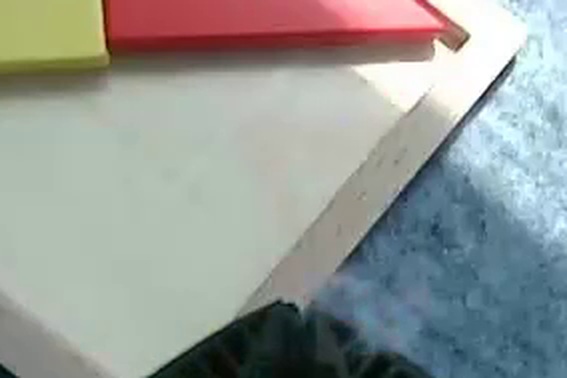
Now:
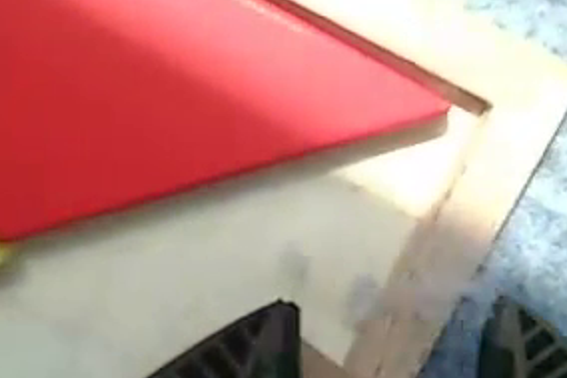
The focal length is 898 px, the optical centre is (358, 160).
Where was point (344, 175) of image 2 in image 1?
[358, 70]
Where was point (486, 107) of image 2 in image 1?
[464, 39]
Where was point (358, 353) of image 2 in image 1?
[348, 186]
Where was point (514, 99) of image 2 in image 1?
[484, 31]
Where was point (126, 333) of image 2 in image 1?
[172, 151]
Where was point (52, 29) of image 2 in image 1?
out of view
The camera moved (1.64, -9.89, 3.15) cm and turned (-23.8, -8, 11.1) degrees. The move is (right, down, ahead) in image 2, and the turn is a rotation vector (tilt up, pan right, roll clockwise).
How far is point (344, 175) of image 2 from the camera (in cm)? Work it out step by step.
Match in image 1: (358, 70)
Lens distortion: small
Corrected for the turn = (358, 70) rotated by (23.8, 8, -11.1) degrees = (434, -361)
Disparity in y = -361 − 175 = -536 px
Pixels from centre = -361 − 160 = -521 px
Depth = (focal length × move down − pixels from centre × move ahead) / disparity = (898 × (-9.89) − (-521) × 3.15) / (-536) = (-8881.22 − (-1641.15)) / (-536) = -7240.07 / (-536) = 13.5 cm
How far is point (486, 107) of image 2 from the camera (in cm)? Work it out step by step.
Match in image 1: (464, 39)
Lens distortion: small
Corrected for the turn = (464, 39) rotated by (23.8, 8, -11.1) degrees = (553, -435)
Disparity in y = -435 − 107 = -542 px
Pixels from centre = -435 − 160 = -595 px
Depth = (focal length × move down − pixels from centre × move ahead) / disparity = (898 × (-9.89) − (-595) × 3.15) / (-542) = (-8881.22 − (-1874.25)) / (-542) = -7006.97 / (-542) = 12.9 cm
